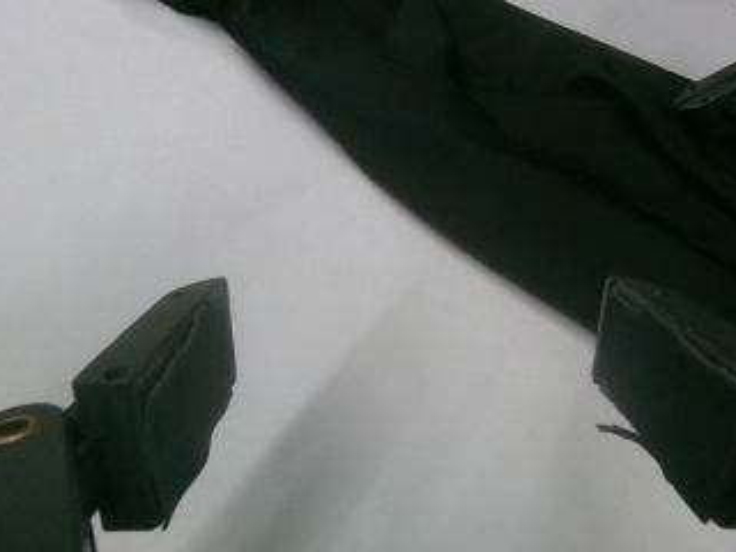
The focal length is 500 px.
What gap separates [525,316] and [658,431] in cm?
10.2

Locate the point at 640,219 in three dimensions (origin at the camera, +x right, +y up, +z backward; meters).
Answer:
(0.122, 0.025, -0.222)

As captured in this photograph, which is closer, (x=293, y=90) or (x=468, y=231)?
(x=468, y=231)

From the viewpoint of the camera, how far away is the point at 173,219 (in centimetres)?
18.5

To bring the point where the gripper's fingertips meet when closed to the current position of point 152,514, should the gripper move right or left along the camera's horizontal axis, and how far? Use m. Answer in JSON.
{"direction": "left", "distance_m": 0.038}

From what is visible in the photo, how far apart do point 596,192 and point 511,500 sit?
0.150m

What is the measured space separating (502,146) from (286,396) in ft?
0.514

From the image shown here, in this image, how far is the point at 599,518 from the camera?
14.0cm

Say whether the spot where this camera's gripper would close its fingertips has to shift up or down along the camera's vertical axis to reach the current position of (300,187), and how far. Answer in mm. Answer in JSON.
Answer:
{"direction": "up", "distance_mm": 44}

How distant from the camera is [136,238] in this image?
0.177 meters

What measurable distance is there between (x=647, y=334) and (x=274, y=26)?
0.252 meters

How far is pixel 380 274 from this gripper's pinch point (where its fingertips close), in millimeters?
69

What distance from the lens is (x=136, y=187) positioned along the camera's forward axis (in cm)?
19.2

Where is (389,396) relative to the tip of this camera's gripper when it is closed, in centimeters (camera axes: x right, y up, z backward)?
(-0.2, -3.0, -4.1)

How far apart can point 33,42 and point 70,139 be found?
0.253 ft

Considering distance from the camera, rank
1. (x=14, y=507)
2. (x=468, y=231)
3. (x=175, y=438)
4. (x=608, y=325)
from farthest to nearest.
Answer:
(x=468, y=231), (x=608, y=325), (x=175, y=438), (x=14, y=507)

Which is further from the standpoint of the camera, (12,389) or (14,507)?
(12,389)

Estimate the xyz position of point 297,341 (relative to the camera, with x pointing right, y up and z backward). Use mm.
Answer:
(-23, -21, -161)

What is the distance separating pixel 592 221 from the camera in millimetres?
214

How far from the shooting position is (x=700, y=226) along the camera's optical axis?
224 millimetres

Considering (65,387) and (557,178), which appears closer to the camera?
(65,387)

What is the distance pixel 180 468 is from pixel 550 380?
128 millimetres

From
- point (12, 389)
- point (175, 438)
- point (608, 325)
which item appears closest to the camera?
point (175, 438)

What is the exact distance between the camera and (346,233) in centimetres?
19.2

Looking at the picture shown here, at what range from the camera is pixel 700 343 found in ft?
0.236

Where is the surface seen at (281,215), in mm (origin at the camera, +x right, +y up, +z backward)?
(-33, 24, -194)

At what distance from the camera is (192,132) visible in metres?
0.215
